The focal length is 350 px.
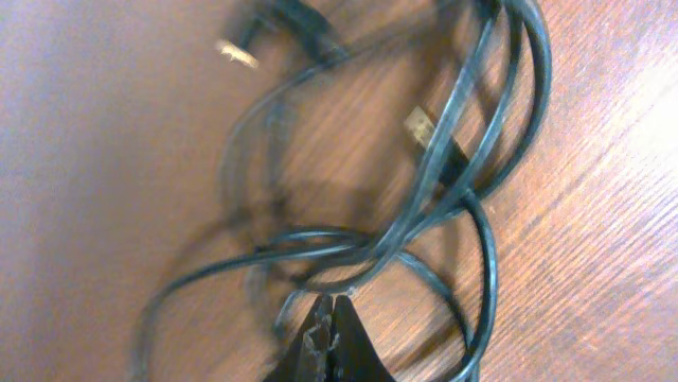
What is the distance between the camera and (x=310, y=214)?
0.18 metres

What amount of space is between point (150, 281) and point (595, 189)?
25.0 cm

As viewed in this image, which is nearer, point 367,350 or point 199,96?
point 367,350

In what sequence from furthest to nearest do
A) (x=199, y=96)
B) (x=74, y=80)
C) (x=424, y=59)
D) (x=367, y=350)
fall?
(x=74, y=80)
(x=199, y=96)
(x=424, y=59)
(x=367, y=350)

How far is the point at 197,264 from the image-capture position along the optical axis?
0.21 meters

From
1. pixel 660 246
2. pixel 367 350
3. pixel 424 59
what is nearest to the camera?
pixel 367 350

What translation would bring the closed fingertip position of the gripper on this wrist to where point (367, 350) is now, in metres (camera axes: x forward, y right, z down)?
(-0.031, 0.006, -0.004)

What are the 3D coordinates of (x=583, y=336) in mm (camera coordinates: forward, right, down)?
(134, 96, 57)

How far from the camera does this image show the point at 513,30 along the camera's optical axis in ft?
0.47

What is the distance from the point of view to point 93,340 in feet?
0.81

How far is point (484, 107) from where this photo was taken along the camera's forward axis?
0.15 m

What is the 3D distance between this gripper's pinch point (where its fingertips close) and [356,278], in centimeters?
7.6

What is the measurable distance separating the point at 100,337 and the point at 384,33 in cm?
27.8

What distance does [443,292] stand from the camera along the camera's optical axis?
0.505 feet

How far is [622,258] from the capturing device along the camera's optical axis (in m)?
0.13

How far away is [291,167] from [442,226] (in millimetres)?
82

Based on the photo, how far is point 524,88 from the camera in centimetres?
14.1

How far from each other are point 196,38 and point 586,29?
0.20 metres

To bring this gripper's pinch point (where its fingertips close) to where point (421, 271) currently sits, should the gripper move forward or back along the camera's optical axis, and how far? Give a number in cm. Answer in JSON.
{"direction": "forward", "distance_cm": 6.2}

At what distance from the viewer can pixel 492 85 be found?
146mm

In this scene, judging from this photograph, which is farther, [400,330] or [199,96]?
[199,96]

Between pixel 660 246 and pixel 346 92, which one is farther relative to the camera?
pixel 346 92

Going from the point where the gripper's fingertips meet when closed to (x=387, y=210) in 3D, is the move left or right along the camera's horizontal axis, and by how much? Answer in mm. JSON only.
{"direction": "right", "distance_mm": 23}

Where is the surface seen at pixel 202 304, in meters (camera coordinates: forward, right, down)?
(0.208, -0.083, 0.068)

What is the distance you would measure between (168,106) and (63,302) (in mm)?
180

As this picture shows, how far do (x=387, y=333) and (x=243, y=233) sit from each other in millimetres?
95

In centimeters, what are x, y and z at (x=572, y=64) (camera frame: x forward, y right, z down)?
(13.5, 9.2, -5.0)
